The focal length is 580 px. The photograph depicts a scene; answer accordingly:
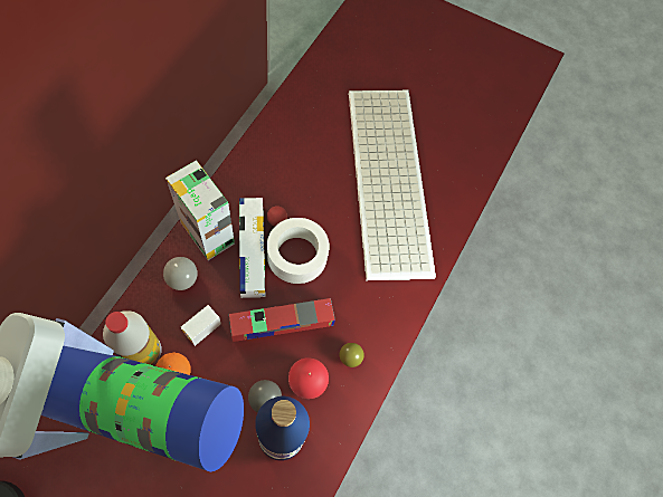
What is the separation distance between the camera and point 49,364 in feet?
1.756

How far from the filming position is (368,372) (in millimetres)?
1031

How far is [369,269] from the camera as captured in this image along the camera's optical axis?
43.11 inches

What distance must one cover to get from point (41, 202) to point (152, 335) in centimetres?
47.8

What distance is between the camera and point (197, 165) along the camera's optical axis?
970 mm

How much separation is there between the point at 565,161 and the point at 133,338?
164.9cm

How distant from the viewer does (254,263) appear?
1.051 m

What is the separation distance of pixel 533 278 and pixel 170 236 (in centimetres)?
119.7

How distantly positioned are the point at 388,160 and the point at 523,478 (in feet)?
3.222

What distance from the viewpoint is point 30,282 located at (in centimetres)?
129.9

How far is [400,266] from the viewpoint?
1104 mm

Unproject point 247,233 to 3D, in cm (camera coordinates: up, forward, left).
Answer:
(2.7, 107.3, 15.7)

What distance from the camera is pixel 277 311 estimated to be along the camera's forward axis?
3.346 feet

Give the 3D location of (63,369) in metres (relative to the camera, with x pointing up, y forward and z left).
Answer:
(-0.136, 0.631, 0.302)

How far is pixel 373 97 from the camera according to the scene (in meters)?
1.252

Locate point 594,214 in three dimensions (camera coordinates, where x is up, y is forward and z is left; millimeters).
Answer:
(109, 1950, -851)
